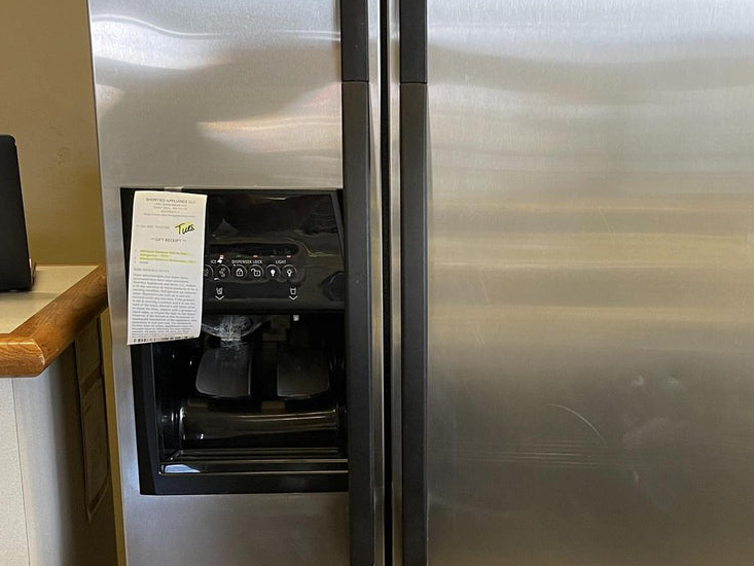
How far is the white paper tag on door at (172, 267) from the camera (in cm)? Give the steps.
Edges: (169, 191), (163, 342)
Real size ≈ 19.3 cm
Size in the image = √((169 - 163)² + (342 - 191)²) = 151 px
Focal length ≈ 1010 px
Depth = focal length · real size / size in the image = 1010 · 19.3 / 151 = 129.1 cm
